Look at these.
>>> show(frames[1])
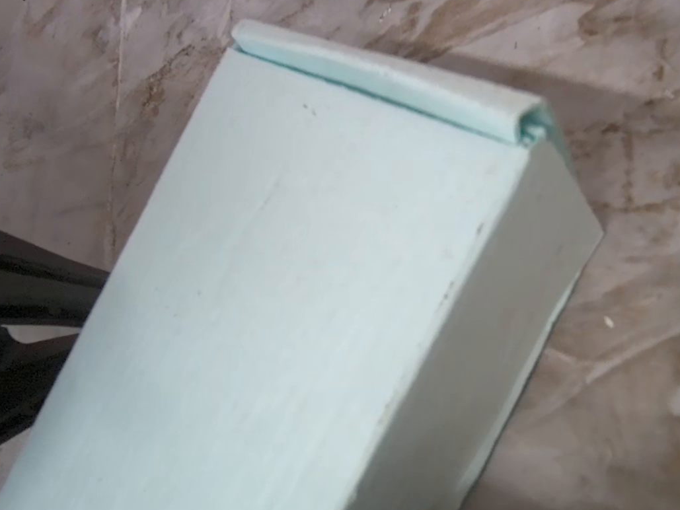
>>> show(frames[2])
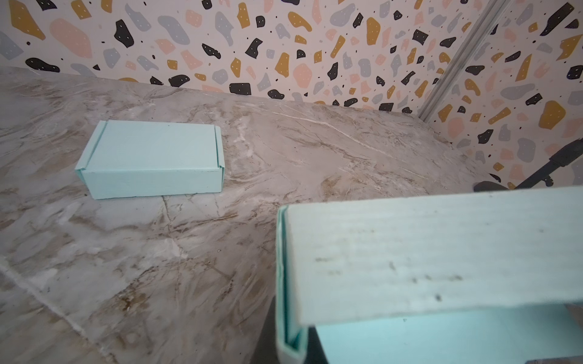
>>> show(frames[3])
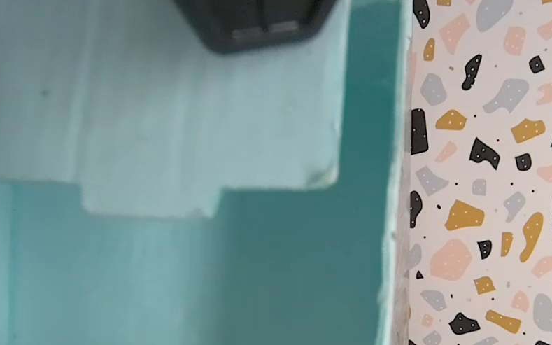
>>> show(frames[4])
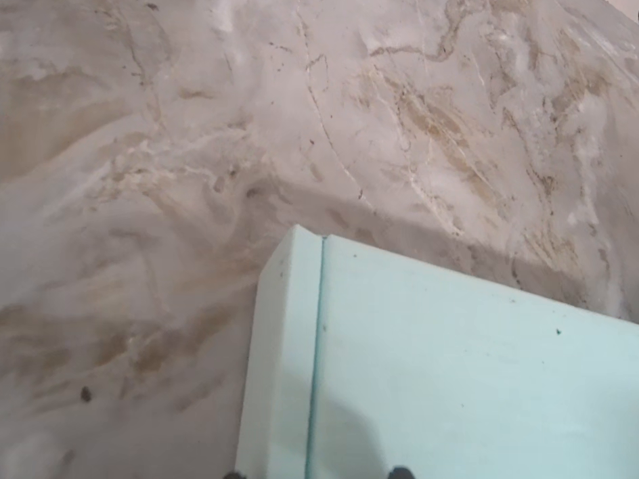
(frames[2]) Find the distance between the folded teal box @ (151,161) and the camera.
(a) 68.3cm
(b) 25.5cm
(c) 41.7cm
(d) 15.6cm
b
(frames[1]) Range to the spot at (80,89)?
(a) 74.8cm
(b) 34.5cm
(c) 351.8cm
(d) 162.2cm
b
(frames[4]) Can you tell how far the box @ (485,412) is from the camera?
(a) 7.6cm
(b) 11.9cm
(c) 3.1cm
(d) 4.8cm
b
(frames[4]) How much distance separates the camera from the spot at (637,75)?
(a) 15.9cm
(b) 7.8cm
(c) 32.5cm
c
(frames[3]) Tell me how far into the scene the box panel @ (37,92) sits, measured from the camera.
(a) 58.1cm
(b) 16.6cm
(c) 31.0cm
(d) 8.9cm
d
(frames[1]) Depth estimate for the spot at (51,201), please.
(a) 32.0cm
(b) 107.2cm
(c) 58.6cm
a
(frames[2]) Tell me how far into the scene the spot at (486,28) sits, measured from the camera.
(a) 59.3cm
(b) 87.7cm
a
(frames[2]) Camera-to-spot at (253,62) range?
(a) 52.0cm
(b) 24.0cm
a
